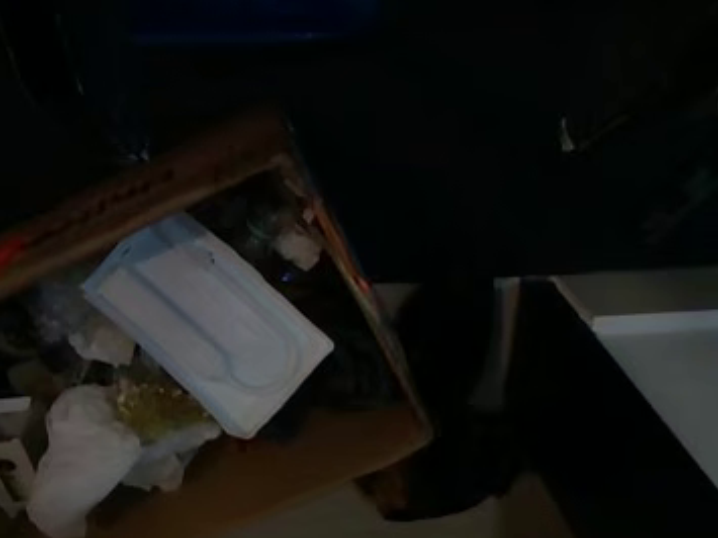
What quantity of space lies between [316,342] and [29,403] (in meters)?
0.249

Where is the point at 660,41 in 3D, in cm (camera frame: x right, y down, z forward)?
(3.3, -2.5, 9.2)

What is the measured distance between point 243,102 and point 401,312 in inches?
9.73

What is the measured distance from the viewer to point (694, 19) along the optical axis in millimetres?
86

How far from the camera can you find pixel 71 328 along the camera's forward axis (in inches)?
23.22

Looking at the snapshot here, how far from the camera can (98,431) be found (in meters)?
0.617

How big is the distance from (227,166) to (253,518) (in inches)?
11.51

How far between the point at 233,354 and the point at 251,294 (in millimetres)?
46

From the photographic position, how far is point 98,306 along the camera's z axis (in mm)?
564

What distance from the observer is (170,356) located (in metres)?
0.571

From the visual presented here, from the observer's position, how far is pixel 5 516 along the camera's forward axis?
0.709 m

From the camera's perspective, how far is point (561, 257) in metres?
0.782

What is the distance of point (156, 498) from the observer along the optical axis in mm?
698

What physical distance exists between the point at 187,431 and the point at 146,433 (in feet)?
0.108

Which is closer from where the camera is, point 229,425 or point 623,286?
point 229,425

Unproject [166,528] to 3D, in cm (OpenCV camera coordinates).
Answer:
(-16.2, 21.8, 67.0)

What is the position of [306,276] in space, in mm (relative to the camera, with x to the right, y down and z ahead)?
(-41, 5, 625)

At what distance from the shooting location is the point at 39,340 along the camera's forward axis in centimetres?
64.1

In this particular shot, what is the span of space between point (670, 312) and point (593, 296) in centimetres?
6.5

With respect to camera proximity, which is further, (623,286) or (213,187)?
(623,286)
